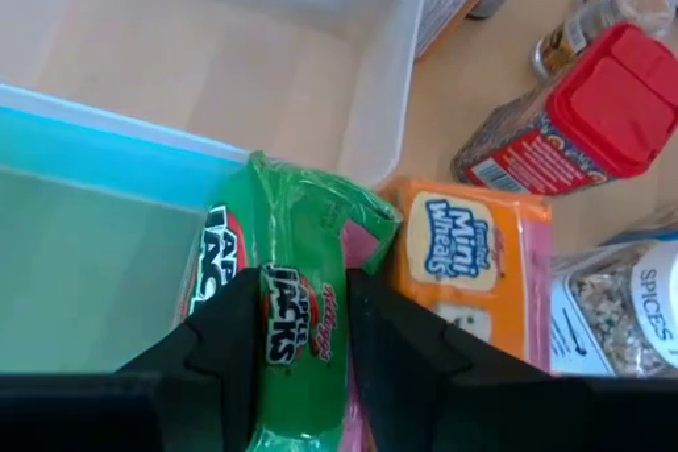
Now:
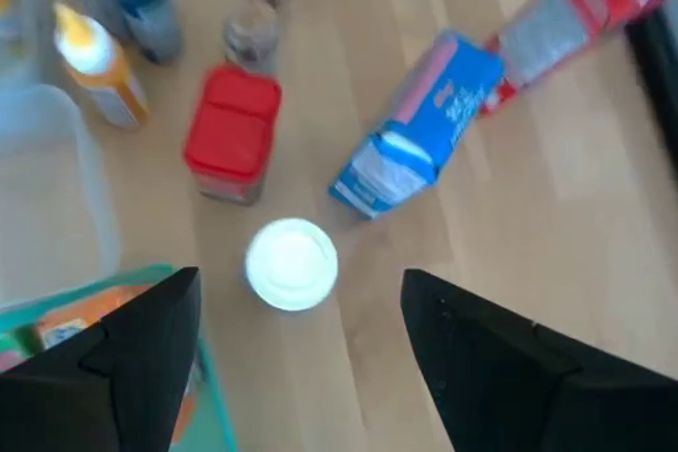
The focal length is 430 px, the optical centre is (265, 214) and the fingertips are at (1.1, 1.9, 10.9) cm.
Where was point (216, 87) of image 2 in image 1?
[627, 47]
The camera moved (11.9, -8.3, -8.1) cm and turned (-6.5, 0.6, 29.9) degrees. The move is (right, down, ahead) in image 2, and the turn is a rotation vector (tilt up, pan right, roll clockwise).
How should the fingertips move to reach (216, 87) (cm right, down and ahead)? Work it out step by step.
In image 1: (627, 47)
Lens distortion: small
Without the rotation = (627, 47) rotated by (6.5, -0.6, -29.9) degrees = (494, -181)
Parallax in x = 494 - 216 = 278 px
Pixels from centre = 494 - 265 = 229 px
Depth = (focal length * move right - pixels from centre * move ahead) / parallax = (430 * 11.9 - 229 * (-8.1)) / 278 = (5117 - (-1854.9)) / 278 = 6971.9 / 278 = 25.1 cm
Right of the camera = (x - centre x) * depth / focal length = (216 - 265) * 25.1 / 430 = -2.9 cm
Down from the camera = (y - centre y) * depth / focal length = (87 - 214) * 25.1 / 430 = -7.4 cm
From the fingertips = (right, down, depth) - fingertips = (-2.9, -7.4, 25.1) - (1.1, 1.9, 10.9) = (-4.0, -9.3, 14.2) cm
Between the fingers? no
